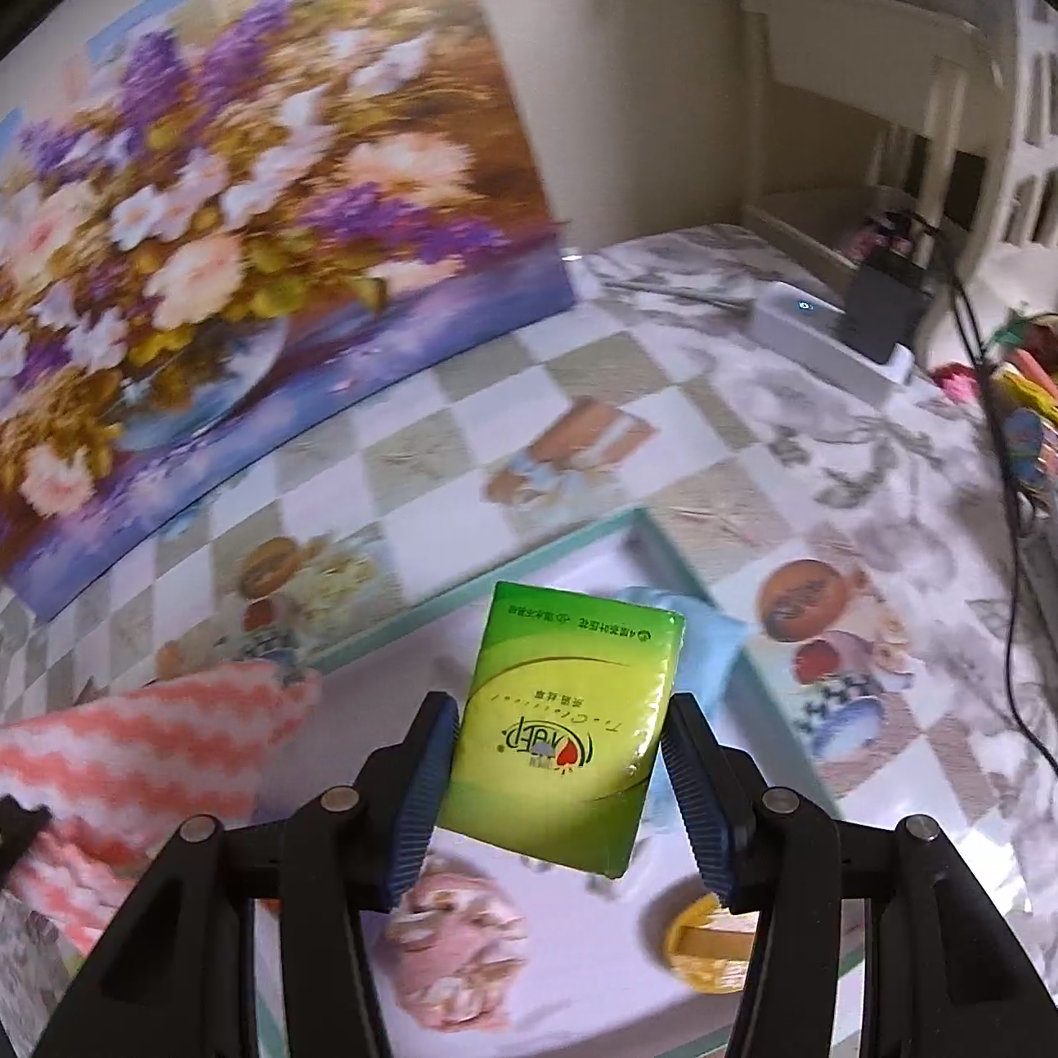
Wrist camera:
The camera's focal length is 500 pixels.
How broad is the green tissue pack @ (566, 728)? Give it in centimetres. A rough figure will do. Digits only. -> 5
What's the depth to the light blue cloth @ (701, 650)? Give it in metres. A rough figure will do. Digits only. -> 0.19
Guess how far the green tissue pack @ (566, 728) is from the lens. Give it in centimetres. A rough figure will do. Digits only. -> 11
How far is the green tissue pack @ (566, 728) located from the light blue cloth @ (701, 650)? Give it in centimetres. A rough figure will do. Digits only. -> 10
